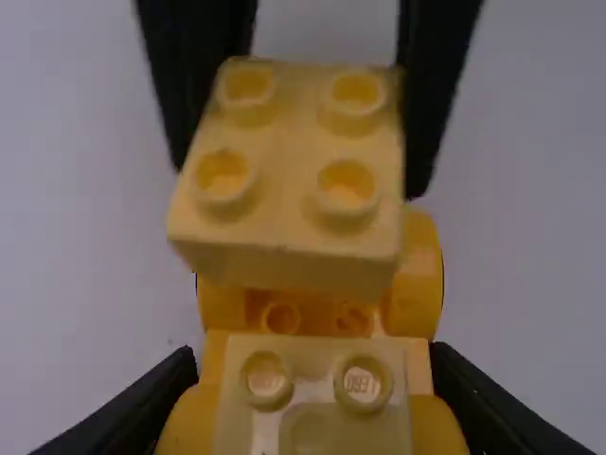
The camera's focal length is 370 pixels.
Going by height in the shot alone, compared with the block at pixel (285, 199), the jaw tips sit lower.
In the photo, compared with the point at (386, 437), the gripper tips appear higher.
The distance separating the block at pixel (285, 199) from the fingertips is 2.3 inches.
